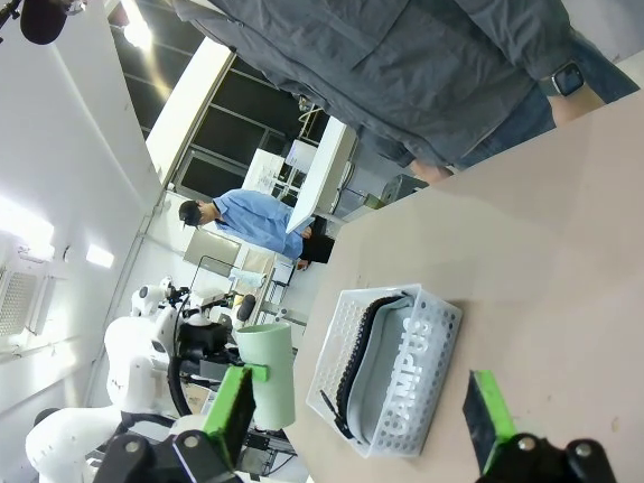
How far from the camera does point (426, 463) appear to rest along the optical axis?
1.511 feet

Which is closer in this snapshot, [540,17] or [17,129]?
[540,17]

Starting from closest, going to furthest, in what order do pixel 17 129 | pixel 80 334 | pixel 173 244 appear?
pixel 17 129 → pixel 80 334 → pixel 173 244

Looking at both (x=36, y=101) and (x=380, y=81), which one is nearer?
(x=380, y=81)

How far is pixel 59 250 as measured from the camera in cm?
342.4

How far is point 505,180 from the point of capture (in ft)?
1.707

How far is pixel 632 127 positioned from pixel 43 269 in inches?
156.12

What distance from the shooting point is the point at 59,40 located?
217.8cm

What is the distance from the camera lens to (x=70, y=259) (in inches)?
147.11

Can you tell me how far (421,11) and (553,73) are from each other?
0.171 metres

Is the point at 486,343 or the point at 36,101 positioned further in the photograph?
the point at 36,101

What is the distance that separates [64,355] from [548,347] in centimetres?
521.2

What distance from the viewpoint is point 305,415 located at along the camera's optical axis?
37.26 inches

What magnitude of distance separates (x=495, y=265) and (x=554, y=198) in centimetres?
12.3

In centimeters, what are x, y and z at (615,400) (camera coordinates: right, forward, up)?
(23.1, 24.6, -12.3)

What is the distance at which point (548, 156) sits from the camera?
0.443 metres

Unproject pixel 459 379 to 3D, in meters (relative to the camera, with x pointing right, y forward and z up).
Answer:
(0.167, 0.459, -0.167)

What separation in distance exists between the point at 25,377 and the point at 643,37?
16.350ft

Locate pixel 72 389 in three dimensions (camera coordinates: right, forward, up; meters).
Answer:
(-3.410, 4.593, -1.976)

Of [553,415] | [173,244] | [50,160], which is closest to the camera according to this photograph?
[553,415]

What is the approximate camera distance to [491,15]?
375 millimetres

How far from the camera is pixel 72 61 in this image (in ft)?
8.116

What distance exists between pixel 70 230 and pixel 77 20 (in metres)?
2.096
